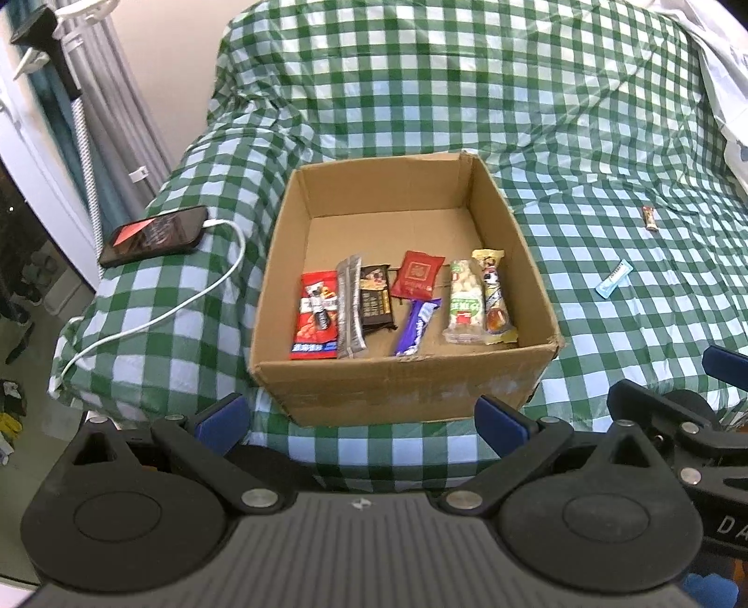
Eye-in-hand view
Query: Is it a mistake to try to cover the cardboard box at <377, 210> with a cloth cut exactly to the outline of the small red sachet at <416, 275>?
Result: yes
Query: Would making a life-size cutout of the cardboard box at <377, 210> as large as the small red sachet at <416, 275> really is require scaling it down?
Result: yes
